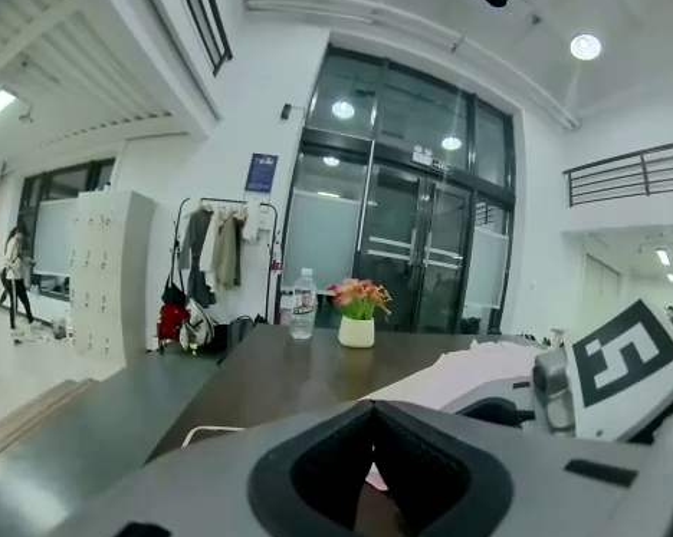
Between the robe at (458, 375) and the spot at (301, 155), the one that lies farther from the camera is the spot at (301, 155).
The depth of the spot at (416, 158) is 2.7 metres.
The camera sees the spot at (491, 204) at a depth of 3.0 metres.
